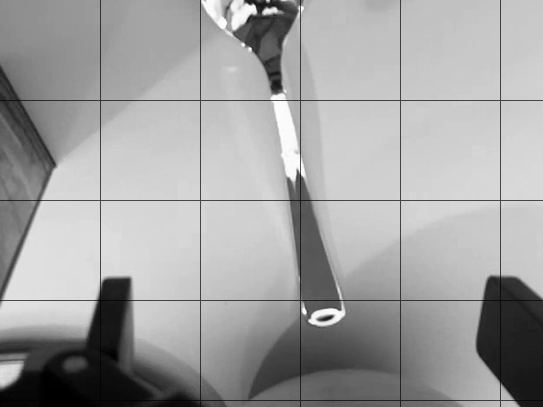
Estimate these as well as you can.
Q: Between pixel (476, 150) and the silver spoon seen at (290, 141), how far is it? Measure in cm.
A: About 6.9 cm, straight-line.
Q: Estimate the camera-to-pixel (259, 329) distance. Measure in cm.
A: About 28.1 cm.
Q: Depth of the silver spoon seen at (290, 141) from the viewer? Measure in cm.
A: Looks like 23.5 cm.
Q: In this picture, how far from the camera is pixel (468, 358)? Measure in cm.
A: Around 30.5 cm.
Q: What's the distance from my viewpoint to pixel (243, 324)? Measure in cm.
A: Close to 27.9 cm.
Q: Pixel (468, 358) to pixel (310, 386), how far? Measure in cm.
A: Close to 9.3 cm.
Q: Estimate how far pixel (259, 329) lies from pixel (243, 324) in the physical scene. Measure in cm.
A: Somewhere around 0.8 cm.
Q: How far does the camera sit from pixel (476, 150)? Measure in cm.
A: It's 25.0 cm away.
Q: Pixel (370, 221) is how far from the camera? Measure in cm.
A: The camera is 26.0 cm from pixel (370, 221).
